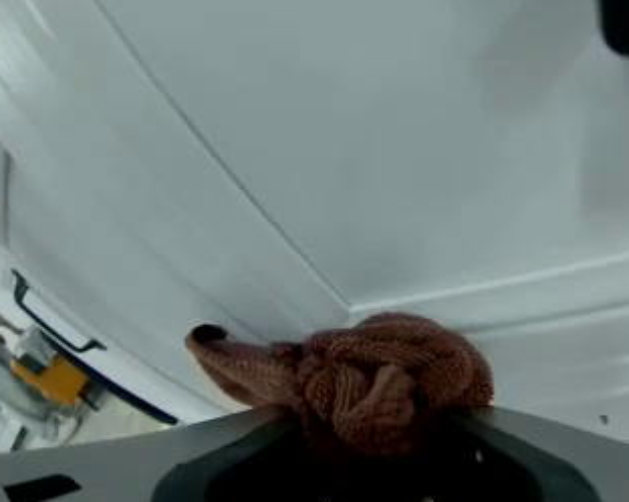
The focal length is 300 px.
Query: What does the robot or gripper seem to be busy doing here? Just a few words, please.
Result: Wiping a white panel
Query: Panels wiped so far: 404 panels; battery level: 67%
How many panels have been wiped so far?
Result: So far, 404 panels have been wiped.
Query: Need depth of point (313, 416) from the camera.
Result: It's roughly 9.3 cm from the lens.
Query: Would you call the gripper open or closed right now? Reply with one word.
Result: Closed
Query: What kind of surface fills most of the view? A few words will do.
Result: A white panelled surface
